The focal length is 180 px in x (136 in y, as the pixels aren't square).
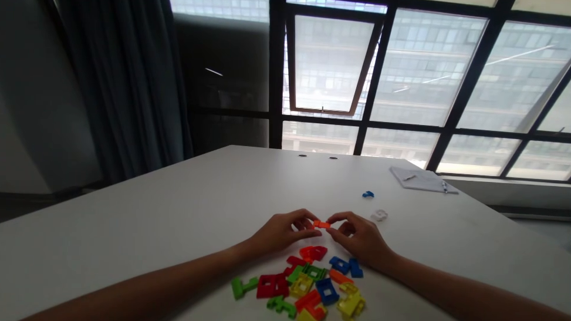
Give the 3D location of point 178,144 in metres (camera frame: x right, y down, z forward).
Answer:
(-0.929, -0.187, 1.898)

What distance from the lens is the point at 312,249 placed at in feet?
1.123

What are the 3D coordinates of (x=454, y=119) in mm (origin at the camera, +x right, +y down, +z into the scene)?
(1502, -499, 1391)

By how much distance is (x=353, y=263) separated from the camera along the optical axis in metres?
0.308

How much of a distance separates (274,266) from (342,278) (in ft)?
0.381

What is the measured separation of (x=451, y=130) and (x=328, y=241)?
182.0 cm

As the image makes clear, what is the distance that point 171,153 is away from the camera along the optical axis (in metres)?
1.852

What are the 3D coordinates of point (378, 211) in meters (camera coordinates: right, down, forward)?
(0.262, 0.191, 0.465)

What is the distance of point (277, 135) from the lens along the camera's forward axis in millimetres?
1743

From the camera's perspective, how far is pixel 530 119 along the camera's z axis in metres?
1.376

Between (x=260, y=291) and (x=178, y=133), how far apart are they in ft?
6.220

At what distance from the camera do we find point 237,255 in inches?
12.32

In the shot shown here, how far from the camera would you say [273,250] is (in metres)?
0.322

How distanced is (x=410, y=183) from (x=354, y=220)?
0.546 m

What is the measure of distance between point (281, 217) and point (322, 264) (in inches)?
5.08

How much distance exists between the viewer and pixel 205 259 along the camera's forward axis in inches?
12.03

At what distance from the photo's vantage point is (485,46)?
118.1cm
